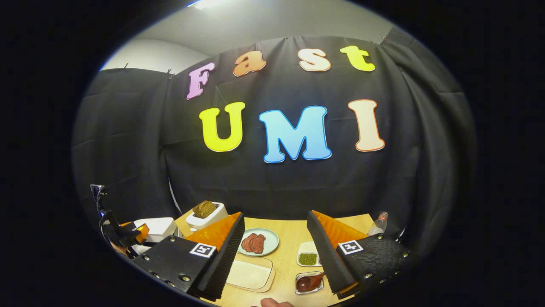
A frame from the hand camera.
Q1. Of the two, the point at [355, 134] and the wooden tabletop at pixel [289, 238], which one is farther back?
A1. the point at [355, 134]

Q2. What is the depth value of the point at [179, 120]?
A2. 32.6 inches

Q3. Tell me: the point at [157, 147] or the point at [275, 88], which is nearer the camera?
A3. the point at [275, 88]

